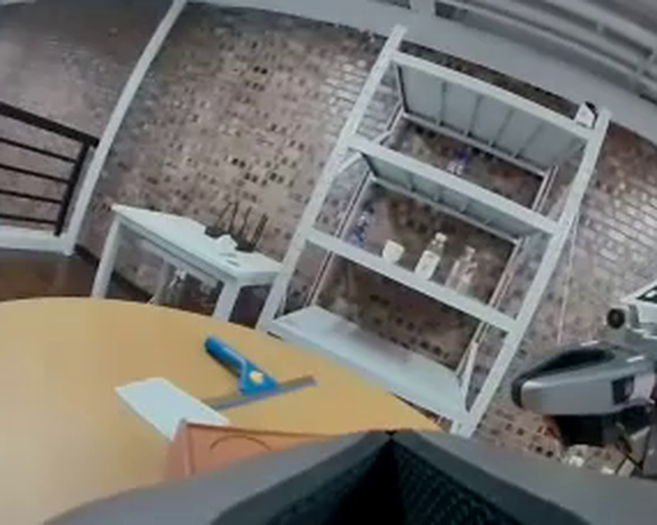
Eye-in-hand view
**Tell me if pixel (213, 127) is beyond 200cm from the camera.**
Yes

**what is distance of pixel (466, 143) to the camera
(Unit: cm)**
Approximately 253.4cm

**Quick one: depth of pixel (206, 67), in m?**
Approximately 3.483m

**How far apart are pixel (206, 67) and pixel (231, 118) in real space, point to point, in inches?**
Approximately 31.7in

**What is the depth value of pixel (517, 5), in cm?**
Approximately 180.6cm

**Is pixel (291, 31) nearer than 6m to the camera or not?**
Yes

